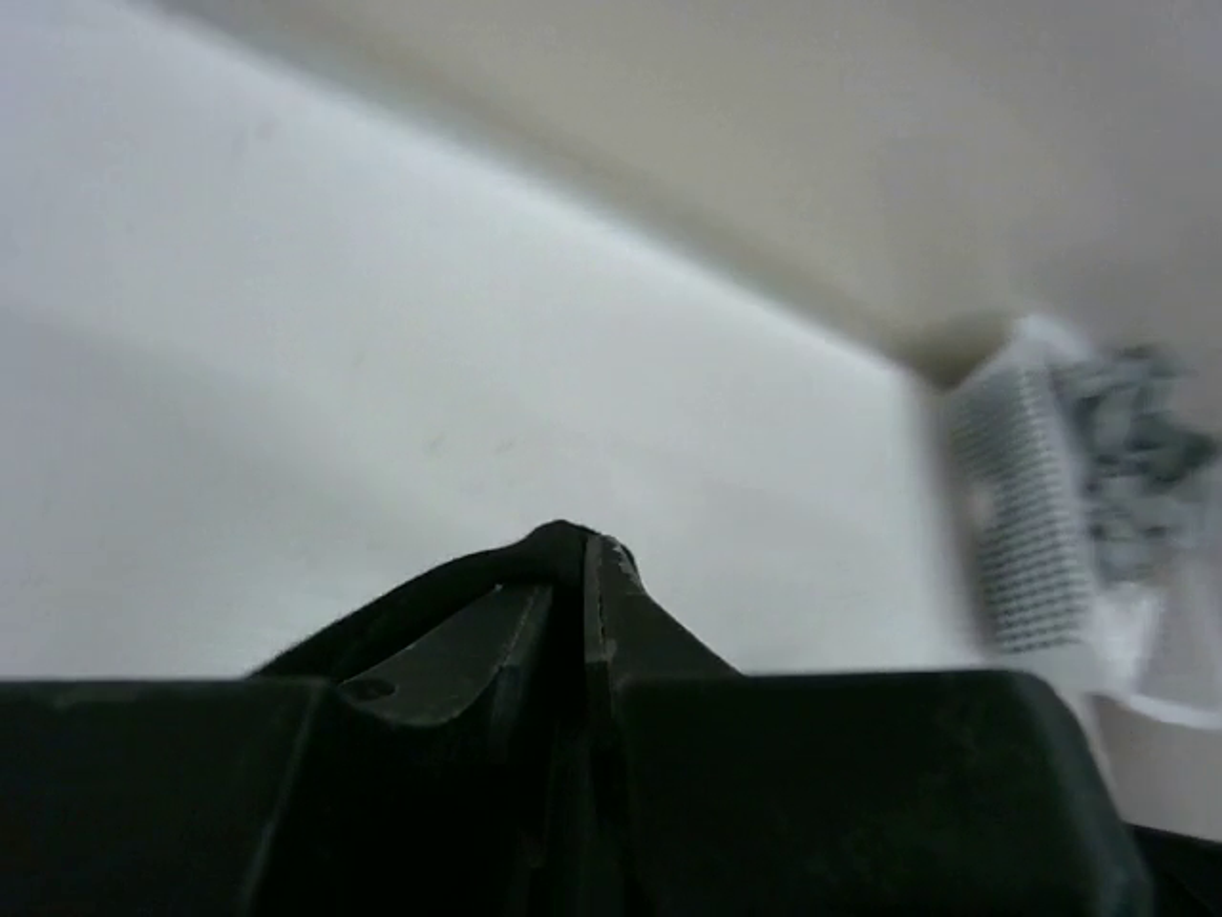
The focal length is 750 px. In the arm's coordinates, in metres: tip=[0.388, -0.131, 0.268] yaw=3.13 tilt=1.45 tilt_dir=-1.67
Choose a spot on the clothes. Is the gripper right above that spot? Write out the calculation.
Clothes: at (430, 604)
Going straight down, the gripper lands at: (262, 742)
Error right in the image: about -0.037 m (measured parallel to the ground, though from here the point appears right of the landing spot)
Error up in the image: about -0.024 m (measured parallel to the ground, though from here the point appears above the landing spot)
Image right, in the arm's axes = (cos(yaw), sin(yaw)) = (cos(3.13), sin(3.13)) = (-1.000, 0.012)
Image up, in the arm's axes = (-sin(yaw), cos(yaw)) = (-0.012, -1.000)
Move = error right * image right + error up * image up = -0.037 * (-1.000, 0.012) + (-0.024) * (-0.012, -1.000) = (0.037, 0.024) m
Goal = tip + move = (0.388, -0.131) + (0.037, 0.024) = (0.425, -0.107) m
Distance to move = sqrt(0.037^2 + 0.024^2) = 0.044 m
Lined up (within 0.02 m)? 0.044 >= 0.02, so no
